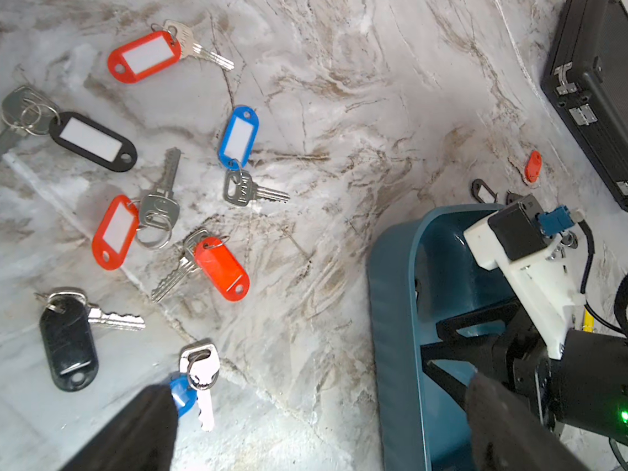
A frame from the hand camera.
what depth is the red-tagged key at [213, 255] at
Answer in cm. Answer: 25.2 cm
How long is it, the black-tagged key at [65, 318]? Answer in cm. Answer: 5.0 cm
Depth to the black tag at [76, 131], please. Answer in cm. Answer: 22.0 cm
